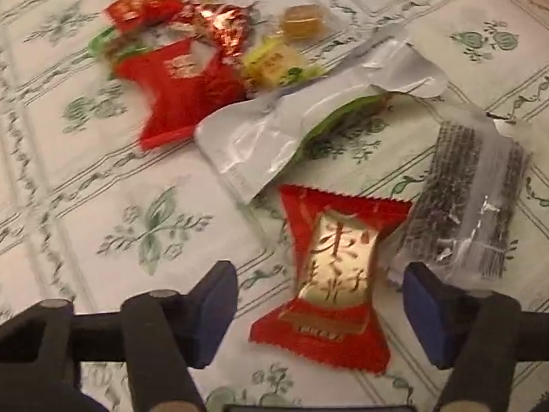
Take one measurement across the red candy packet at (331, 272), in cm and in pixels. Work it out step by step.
True size ≈ 6.4 cm
Endpoints: (317, 361), (344, 196)
Size in the image = √((344 - 317)² + (361 - 196)²) = 167 px
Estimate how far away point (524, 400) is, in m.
0.17
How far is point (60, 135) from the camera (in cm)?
24.8
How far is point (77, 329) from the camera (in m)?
0.09
